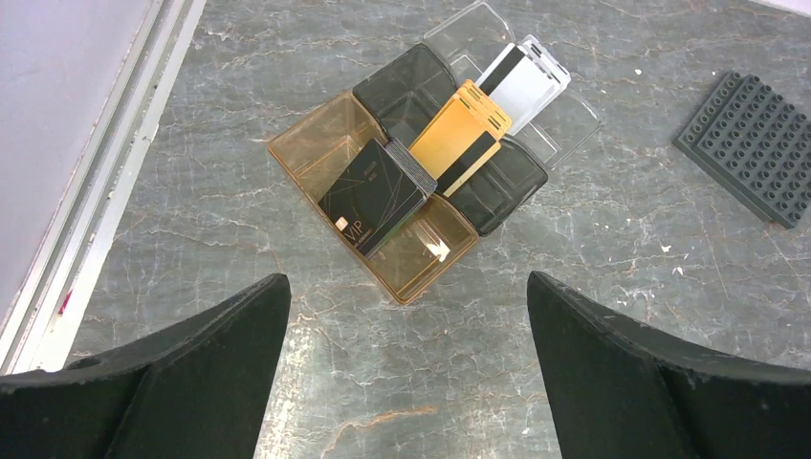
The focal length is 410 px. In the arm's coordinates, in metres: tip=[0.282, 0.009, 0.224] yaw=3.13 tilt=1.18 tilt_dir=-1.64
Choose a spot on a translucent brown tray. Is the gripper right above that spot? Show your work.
Translucent brown tray: pixel (317, 147)
Where the gripper would land: (376, 324)
Error right in the picture ≈ -0.058 m
Error up in the picture ≈ 0.159 m
Picture right, in the arm's axes = (cos(yaw), sin(yaw)) = (cos(3.13), sin(3.13)) = (-1.000, 0.012)
Picture up, in the arm's axes = (-sin(yaw), cos(yaw)) = (-0.012, -1.000)
Move = error right × picture right + error up × picture up = -0.058 × (-1.000, 0.012) + 0.159 × (-0.012, -1.000) = (0.056, -0.160) m
New position = tip + move = (0.282, 0.009) + (0.056, -0.160) = (0.338, -0.151) m
Distance to move = √(0.056² + (-0.160)²) = 0.170 m
Lined up (within 0.02 m)? 0.170 ≥ 0.02, so no
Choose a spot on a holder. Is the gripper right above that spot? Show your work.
Holder: pixel (469, 40)
Where the gripper would land: (376, 324)
Error right in the picture ≈ 0.092 m
Error up in the picture ≈ 0.291 m
Picture right, in the arm's axes = (cos(yaw), sin(yaw)) = (cos(3.13), sin(3.13)) = (-1.000, 0.012)
Picture up, in the arm's axes = (-sin(yaw), cos(yaw)) = (-0.012, -1.000)
Move = error right × picture right + error up × picture up = 0.092 × (-1.000, 0.012) + 0.291 × (-0.012, -1.000) = (-0.095, -0.290) m
New position = tip + move = (0.282, 0.009) + (-0.095, -0.290) = (0.187, -0.281) m
Distance to move = √((-0.095)² + (-0.290)²) = 0.305 m
Lined up (within 0.02 m)? 0.305 ≥ 0.02, so no
